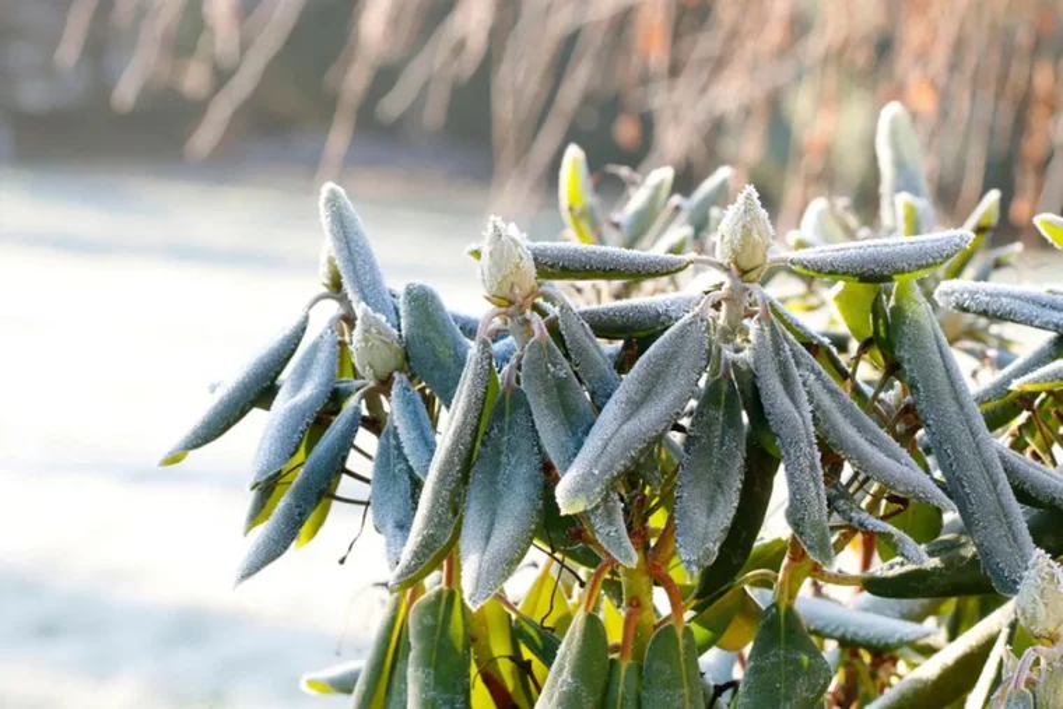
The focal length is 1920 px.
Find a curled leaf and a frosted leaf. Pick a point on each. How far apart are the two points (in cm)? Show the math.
Curled leaf: at (448, 471), depth ≈ 62.9 cm
Frosted leaf: at (960, 439), depth ≈ 65.2 cm
Gap in the image plane ≈ 17.3 cm
Depth gap = 65.2 - 62.9 = 2.3 cm
Total distance = sqrt(gap in the image plane^2 + depth gap^2) = sqrt(17.3^2 + 2.3^2) = 17.5 cm
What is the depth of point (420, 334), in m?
0.687
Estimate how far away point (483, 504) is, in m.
0.636
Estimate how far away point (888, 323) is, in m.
0.678
